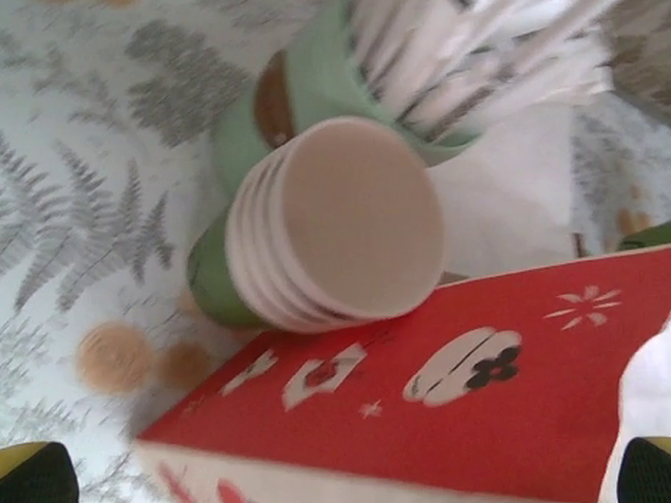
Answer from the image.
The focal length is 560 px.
Guess how far point <299, 234> is from the lens. A rough figure will do. Answer: That's 224 millimeters.
What's the distance from my viewpoint to point <460, 200>? A rough figure will do. Answer: Somewhere near 438 millimeters.
Does point <32, 283> lie beyond 400 millimeters of the camera? Answer: no
